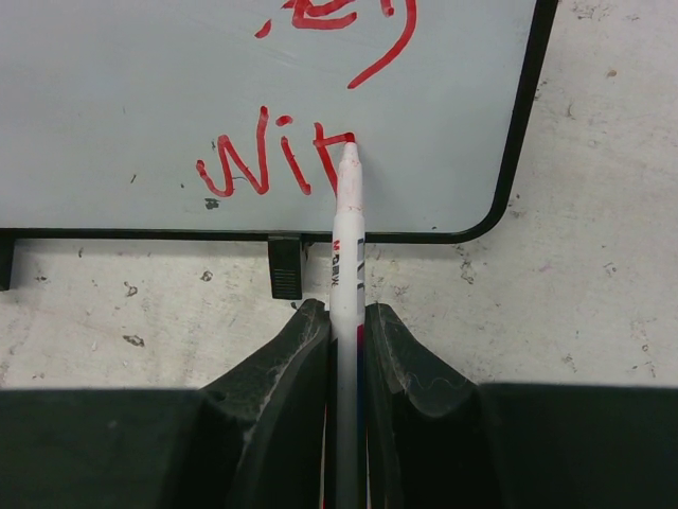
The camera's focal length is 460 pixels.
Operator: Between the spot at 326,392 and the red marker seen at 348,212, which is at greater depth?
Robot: the red marker seen at 348,212
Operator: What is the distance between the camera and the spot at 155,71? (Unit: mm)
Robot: about 149 mm
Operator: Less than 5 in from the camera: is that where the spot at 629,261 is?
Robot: nope
